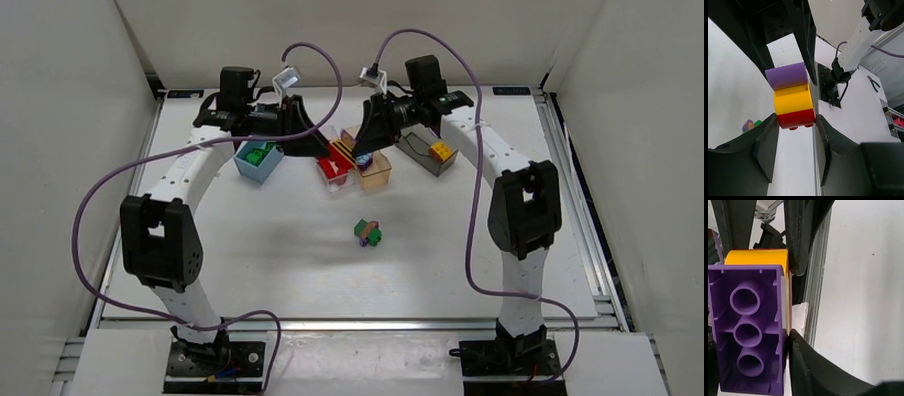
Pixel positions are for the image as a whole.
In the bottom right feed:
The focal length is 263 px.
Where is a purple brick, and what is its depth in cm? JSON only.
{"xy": [749, 330], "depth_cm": 12.4}
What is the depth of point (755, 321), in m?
0.115
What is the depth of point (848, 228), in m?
0.540
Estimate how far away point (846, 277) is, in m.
0.495
